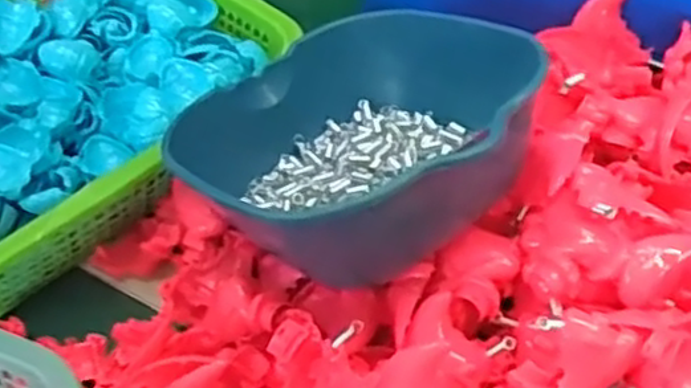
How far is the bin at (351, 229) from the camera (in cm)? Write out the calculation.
Opposite edges: (229, 224), (535, 37)
Physical span ≈ 22.7 cm
Span in the image = √((535 - 229)² + (224 - 37)²) = 359 px
Focal length ≈ 870 px
Distance = focal length × physical span / span in the image = 870 × 22.7 / 359 = 55.0 cm
